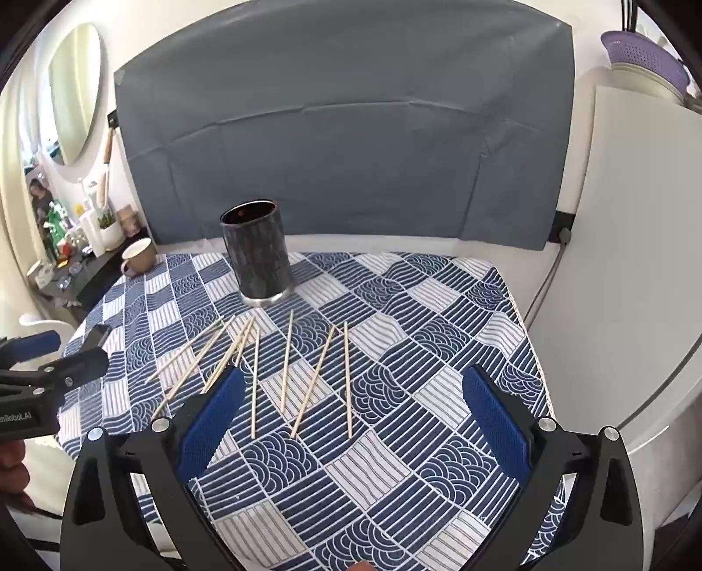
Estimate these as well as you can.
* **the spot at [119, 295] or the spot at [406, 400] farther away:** The spot at [119, 295]
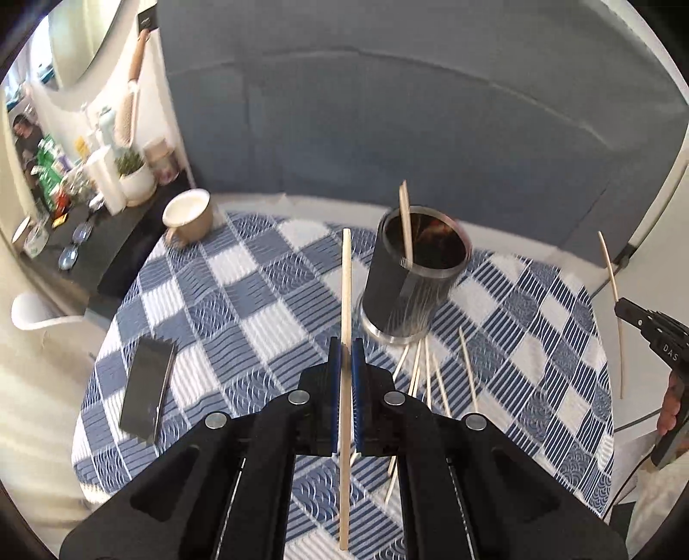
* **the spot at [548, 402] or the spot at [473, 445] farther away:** The spot at [548, 402]
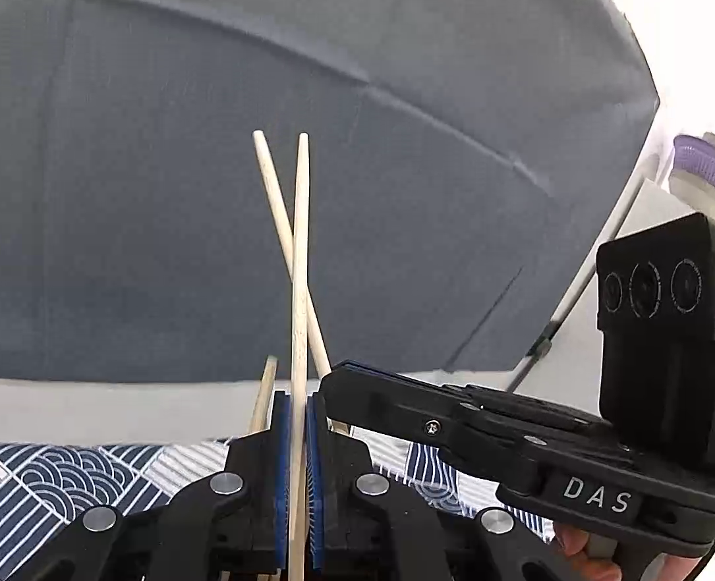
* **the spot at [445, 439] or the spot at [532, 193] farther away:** The spot at [532, 193]
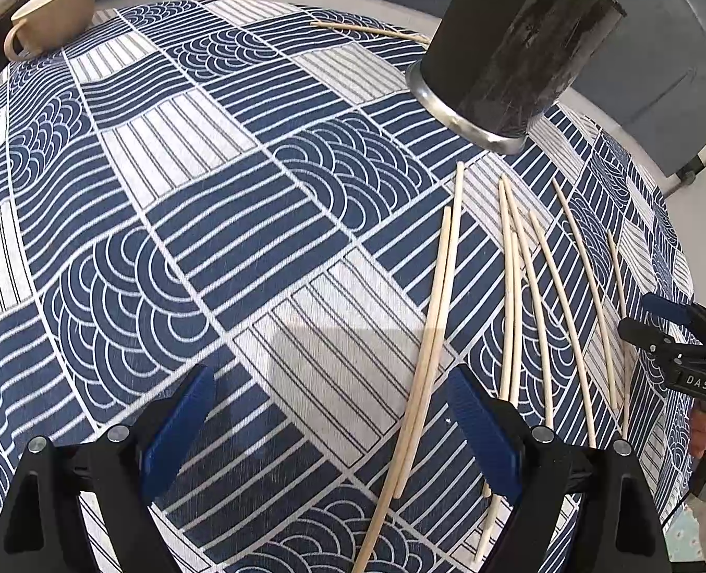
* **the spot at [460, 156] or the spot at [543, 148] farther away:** The spot at [543, 148]
